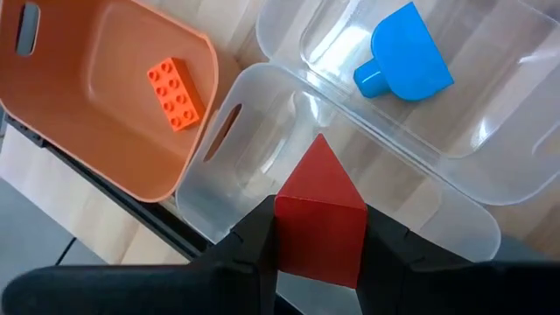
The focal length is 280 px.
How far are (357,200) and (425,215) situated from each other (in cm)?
20.8

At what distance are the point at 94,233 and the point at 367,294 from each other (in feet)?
1.307

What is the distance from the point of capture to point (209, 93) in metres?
0.278

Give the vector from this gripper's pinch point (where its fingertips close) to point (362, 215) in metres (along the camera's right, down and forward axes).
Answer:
(0.011, -0.004, -0.033)

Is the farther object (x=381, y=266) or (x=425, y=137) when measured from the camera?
(x=425, y=137)

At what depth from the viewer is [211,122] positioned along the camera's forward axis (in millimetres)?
214

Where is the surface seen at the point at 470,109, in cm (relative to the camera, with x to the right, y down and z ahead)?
(15.0, -4.0, 22.4)

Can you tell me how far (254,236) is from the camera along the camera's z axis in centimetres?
7.2

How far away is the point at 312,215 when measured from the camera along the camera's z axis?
7.9 centimetres

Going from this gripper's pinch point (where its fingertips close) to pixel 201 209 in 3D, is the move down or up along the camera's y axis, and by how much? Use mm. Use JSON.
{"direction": "down", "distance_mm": 27}

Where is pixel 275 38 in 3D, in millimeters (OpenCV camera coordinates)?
(-7, -109, 254)

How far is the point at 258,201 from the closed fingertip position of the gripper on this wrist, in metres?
0.192

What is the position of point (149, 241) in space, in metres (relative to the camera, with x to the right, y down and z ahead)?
(-0.161, 0.098, 0.341)

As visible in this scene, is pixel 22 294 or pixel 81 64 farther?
pixel 81 64

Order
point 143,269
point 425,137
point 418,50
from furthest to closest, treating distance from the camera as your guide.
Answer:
1. point 425,137
2. point 418,50
3. point 143,269

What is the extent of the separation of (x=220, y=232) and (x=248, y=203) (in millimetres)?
50

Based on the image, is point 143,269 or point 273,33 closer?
point 143,269

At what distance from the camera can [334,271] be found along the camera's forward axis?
0.268 feet

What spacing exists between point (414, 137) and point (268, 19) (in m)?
0.165

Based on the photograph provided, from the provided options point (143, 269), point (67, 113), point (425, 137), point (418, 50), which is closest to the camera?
point (143, 269)

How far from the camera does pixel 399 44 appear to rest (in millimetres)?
196

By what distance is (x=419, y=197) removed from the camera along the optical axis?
0.251m

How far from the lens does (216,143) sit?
229mm

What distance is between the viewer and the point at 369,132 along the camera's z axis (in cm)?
25.0

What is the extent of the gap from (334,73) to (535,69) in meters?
0.147

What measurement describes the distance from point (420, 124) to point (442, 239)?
0.107m

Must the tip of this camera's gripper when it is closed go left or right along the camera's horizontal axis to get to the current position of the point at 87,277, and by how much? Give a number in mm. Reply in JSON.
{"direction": "left", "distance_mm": 35}
